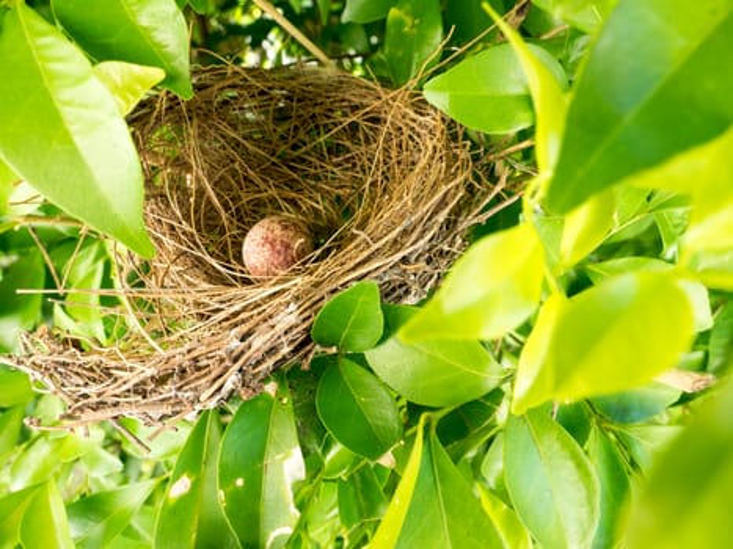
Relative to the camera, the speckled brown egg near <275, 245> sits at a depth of 309 mm.
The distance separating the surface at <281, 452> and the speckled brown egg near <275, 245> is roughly 90 mm.
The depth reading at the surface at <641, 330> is 151 mm.
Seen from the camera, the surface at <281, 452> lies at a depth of 233 mm.
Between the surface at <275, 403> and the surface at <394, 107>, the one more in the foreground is the surface at <275, 403>.
